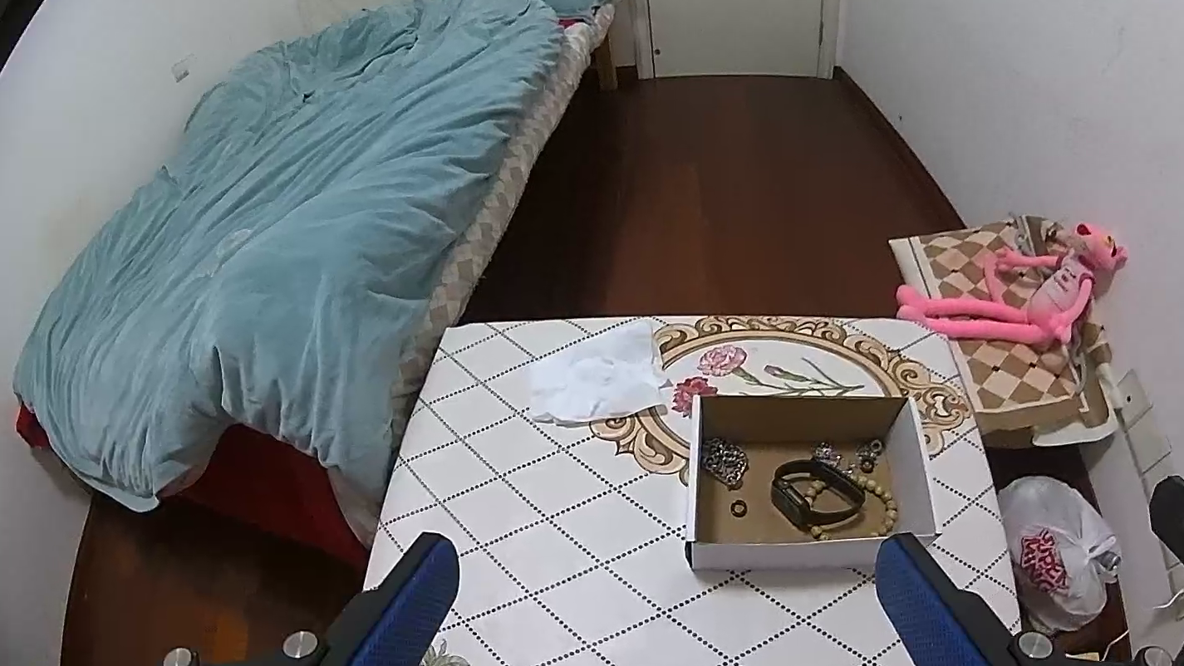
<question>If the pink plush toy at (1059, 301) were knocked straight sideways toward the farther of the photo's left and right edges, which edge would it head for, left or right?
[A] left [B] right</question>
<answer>A</answer>
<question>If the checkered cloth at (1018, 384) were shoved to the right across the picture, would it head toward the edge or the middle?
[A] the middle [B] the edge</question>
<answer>B</answer>
